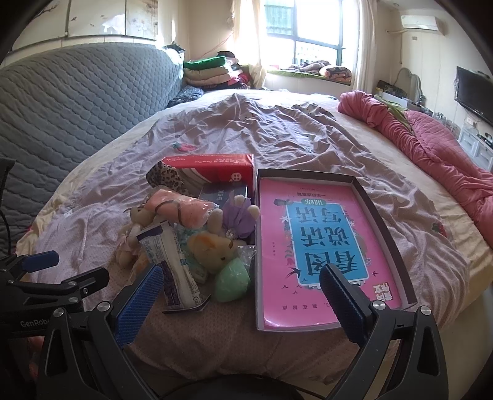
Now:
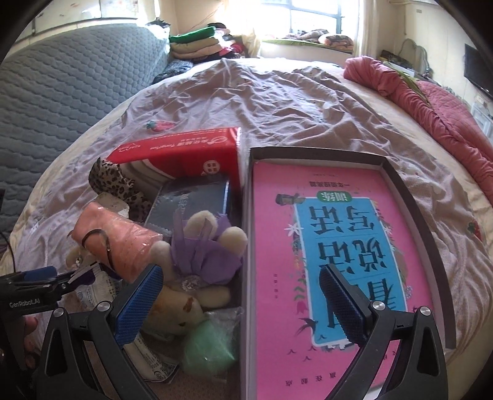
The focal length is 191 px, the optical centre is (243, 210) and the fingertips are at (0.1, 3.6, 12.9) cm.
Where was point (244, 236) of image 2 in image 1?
[258, 209]
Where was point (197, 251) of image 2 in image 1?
[239, 214]
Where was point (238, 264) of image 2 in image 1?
[253, 227]
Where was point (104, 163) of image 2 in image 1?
[165, 165]
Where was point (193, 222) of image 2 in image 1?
[237, 198]
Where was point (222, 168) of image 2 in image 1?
[242, 178]
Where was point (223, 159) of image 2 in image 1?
[244, 173]
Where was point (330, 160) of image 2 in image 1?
[313, 179]
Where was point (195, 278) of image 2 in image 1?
[233, 230]
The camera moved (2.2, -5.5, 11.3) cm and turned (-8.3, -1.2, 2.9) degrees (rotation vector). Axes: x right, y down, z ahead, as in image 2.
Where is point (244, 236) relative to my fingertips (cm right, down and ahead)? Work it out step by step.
In image 1: (258, 209)
Lens distortion: small
With the camera's turn undone = (258, 209) rotated by (8.3, 1.2, -2.9) degrees = (261, 180)
Shift in y = 180 - 236 = -56 px
Pixels from centre = 180 - 210 = -30 px
Depth = (focal length · move down - pixels from centre · move ahead) / shift = (191 · (-5.5) - (-30) · 11.3) / (-56) = (-1050.5 - (-339)) / (-56) = -711.5 / (-56) = 12.7 cm
Right of the camera = (x - centre x) · depth / focal length = (244 - 243) · 12.7 / 191 = 0.1 cm
Down from the camera = (y - centre y) · depth / focal length = (236 - 210) · 12.7 / 191 = 1.7 cm
From the fingertips = (right, down, depth) - fingertips = (0.1, 1.7, 12.7) - (0.1, 3.6, 12.9) = (0.0, -1.9, -0.2) cm
Between the fingers? no
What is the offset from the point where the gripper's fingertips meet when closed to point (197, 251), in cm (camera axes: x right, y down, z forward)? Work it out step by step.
In image 1: (239, 214)
Lens distortion: small
With the camera's turn undone = (239, 214) rotated by (8.3, 1.2, -2.9) degrees = (242, 186)
Shift in y = 186 - 251 = -65 px
Pixels from centre = 186 - 210 = -24 px
Depth = (focal length · move down - pixels from centre · move ahead) / shift = (191 · (-5.5) - (-24) · 11.3) / (-65) = (-1050.5 - (-271.2)) / (-65) = -779.3 / (-65) = 12.0 cm
Right of the camera ≈ -3.0 cm
Down from the camera ≈ 2.7 cm
From the fingertips = (right, down, depth) - fingertips = (-3.0, 2.7, 12.0) - (0.1, 3.6, 12.9) = (-3.1, -0.9, -0.9) cm
Between the fingers? maybe
